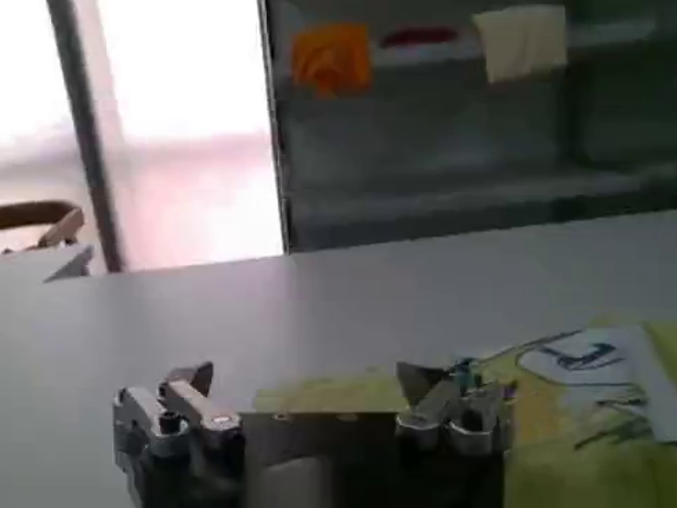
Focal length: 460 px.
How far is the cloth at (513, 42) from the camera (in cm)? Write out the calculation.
True size ≈ 19.2 cm
Opposite edges: (484, 48), (565, 33)
Size in the image = √((565 - 484)² + (48 - 33)²) = 82 px
Distance = focal length × true size / size in the image = 460 × 19.2 / 82 = 107.7 cm
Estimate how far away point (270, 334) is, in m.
0.400
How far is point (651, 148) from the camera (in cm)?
114.5
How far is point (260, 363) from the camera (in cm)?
35.6
